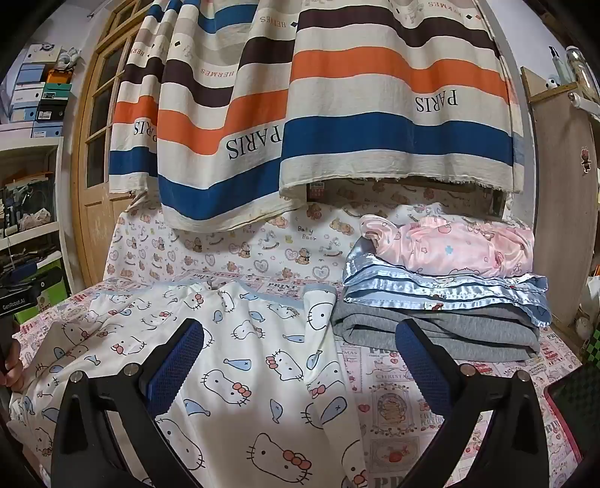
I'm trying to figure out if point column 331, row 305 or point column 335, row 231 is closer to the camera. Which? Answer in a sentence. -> Point column 331, row 305 is closer.
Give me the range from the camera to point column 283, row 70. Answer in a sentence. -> Its depth is about 357 millimetres.
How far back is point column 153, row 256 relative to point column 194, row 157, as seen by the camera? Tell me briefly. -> 164 millimetres more distance.
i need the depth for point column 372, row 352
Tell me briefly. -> Maybe 240 millimetres.
